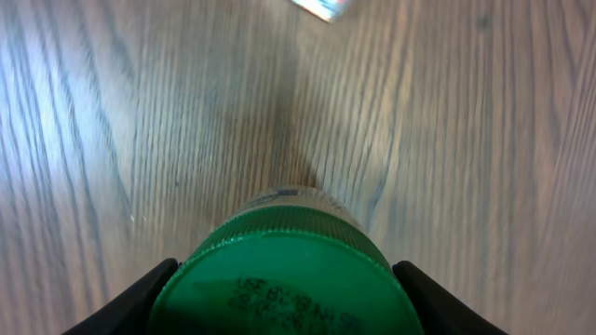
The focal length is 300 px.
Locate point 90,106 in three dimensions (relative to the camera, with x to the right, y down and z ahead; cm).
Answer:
(-11.7, -3.4, 17.2)

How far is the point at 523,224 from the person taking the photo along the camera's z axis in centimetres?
21.5

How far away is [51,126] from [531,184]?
0.311 m

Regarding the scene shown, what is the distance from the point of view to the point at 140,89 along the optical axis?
174mm

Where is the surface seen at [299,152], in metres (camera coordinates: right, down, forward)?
(0.003, -0.009, 0.189)

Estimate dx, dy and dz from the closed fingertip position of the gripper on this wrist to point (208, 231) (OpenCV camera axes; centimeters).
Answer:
(-5.4, 0.6, 9.4)

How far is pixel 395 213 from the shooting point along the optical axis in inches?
7.96

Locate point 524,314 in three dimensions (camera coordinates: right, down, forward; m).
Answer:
(0.173, 0.113, 0.226)

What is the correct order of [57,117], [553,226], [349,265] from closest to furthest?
[349,265], [57,117], [553,226]

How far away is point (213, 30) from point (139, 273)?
15.5 centimetres

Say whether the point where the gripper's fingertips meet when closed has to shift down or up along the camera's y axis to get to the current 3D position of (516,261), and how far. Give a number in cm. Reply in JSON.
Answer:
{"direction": "down", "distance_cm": 3.5}

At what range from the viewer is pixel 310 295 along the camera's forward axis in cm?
6.4

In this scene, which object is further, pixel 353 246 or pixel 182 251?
pixel 182 251

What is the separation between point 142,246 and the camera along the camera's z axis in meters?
0.185

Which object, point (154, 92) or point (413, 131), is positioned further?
point (413, 131)

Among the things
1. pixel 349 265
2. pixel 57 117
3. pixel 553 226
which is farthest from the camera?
pixel 553 226

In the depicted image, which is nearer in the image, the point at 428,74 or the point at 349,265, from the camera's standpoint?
the point at 349,265

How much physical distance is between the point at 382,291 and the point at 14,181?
0.211 m

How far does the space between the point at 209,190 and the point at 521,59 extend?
221mm

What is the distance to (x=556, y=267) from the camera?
0.733 feet

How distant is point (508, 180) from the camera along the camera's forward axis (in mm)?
209

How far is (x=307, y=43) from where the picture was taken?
181 mm

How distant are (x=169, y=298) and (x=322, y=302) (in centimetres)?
3.4

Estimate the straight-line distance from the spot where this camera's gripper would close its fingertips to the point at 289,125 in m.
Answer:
0.109

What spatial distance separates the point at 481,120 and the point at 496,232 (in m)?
0.081

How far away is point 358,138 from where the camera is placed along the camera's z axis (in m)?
0.192

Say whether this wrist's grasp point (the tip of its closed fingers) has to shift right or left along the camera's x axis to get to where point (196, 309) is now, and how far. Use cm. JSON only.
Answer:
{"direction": "left", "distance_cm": 2.1}
